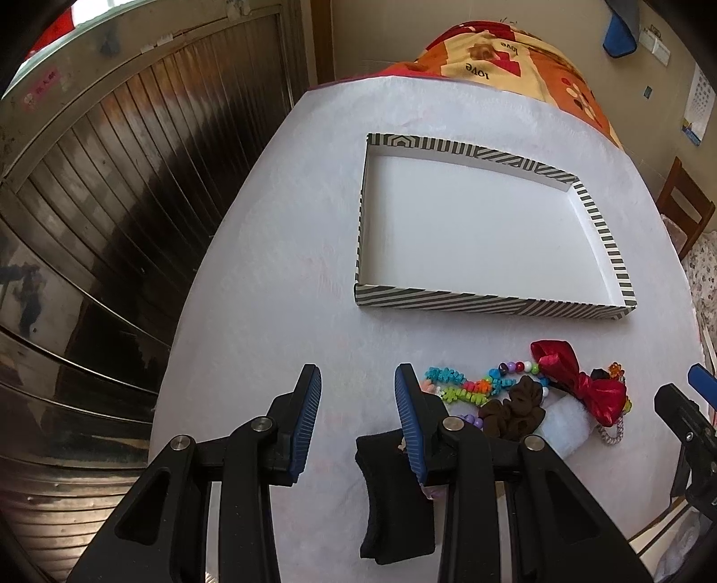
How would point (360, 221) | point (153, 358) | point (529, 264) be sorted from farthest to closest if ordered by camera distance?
point (153, 358), point (529, 264), point (360, 221)

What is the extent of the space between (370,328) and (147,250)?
0.981ft

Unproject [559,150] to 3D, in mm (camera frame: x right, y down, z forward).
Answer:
(365, -274, 344)

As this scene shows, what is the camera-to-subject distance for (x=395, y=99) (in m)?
0.370

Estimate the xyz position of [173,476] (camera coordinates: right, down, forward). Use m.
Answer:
(-0.049, 0.046, 0.049)

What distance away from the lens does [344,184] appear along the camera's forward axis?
303 millimetres

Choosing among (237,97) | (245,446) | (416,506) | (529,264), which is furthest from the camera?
(237,97)

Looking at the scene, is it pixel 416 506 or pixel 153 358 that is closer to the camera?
pixel 416 506

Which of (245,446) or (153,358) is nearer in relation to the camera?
(245,446)

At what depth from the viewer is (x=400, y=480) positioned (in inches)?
6.21

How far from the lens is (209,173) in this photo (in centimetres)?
36.6

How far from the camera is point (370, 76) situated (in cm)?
38.0

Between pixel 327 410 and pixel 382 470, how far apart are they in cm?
6.2

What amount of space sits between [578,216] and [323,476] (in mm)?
454

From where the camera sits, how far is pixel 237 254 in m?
0.258

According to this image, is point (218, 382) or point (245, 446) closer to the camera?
point (245, 446)

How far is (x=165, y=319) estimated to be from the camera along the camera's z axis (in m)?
0.329

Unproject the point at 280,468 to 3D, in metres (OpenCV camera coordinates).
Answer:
(-0.021, 0.046, 0.064)

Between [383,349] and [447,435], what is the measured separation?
5.84 inches

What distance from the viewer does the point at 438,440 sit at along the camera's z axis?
7.4 cm

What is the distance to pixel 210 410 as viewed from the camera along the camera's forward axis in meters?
0.193

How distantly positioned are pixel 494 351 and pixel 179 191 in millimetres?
435

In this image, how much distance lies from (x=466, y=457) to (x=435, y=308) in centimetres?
17.3
